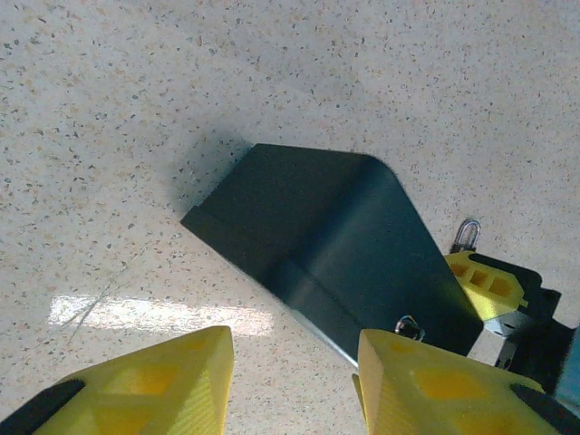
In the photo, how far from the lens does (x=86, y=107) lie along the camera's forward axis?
0.202 meters

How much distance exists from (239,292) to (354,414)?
0.770 feet

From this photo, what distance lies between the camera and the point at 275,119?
25.5 centimetres

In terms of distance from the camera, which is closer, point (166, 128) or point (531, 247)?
point (166, 128)

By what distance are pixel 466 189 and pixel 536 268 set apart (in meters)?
0.224

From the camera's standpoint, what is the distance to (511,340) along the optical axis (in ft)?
0.720

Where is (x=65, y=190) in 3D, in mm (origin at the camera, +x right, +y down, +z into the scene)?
(-135, -16, 210)

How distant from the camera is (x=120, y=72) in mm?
204

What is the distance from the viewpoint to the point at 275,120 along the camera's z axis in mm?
255

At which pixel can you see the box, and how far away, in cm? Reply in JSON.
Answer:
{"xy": [335, 240], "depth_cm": 14.7}

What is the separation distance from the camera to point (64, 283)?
225 mm

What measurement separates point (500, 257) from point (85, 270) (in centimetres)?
45.4

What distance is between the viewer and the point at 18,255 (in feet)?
0.685

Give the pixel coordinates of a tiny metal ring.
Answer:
(409, 326)

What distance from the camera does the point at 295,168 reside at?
18.8cm

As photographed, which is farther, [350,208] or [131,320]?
[131,320]

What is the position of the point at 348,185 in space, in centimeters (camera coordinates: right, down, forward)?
(2.5, -1.4, 15.2)

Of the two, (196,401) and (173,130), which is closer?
(196,401)

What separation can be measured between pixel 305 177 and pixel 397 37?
180mm
